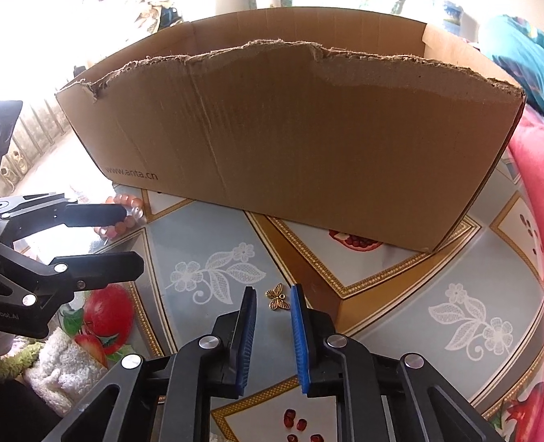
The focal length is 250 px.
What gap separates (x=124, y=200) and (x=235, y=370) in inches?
7.74

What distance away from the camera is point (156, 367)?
64 mm

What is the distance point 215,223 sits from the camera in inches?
7.24

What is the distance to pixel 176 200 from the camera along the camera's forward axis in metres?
0.205

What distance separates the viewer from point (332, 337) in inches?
3.11

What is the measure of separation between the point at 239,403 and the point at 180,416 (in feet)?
0.269

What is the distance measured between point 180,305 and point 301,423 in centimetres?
10.1

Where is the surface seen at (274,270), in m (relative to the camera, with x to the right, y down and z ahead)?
(0.002, 0.031, 0.155)

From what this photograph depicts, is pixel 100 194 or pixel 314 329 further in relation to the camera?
pixel 100 194

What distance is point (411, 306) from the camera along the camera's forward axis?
0.129m

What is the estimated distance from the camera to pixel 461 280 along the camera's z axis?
5.23 inches

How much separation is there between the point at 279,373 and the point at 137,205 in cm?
17.7

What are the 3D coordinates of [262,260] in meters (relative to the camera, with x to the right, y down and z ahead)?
(-0.006, 0.026, 0.161)

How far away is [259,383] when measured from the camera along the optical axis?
0.114 meters

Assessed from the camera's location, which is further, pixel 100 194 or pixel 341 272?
pixel 100 194

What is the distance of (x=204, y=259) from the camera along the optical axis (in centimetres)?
16.5

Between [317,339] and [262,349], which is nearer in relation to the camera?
[317,339]

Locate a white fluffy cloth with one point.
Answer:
(64,365)

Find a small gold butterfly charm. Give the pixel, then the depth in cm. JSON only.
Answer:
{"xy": [277, 296], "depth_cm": 14.4}
